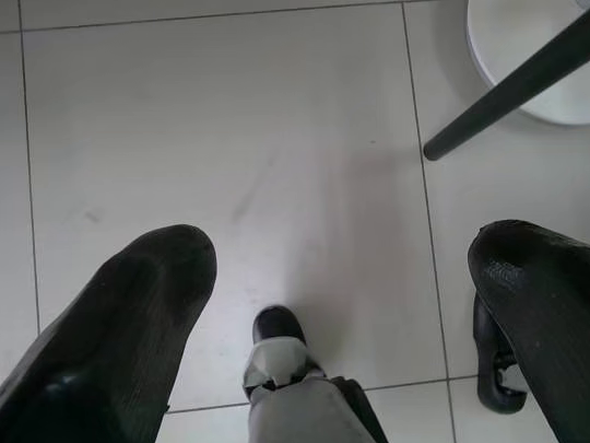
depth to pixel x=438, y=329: 26 inches
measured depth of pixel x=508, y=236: 4 inches
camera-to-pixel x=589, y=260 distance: 3 inches
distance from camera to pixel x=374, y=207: 26 inches
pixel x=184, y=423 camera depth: 25 inches
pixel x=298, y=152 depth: 26 inches
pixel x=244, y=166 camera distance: 26 inches
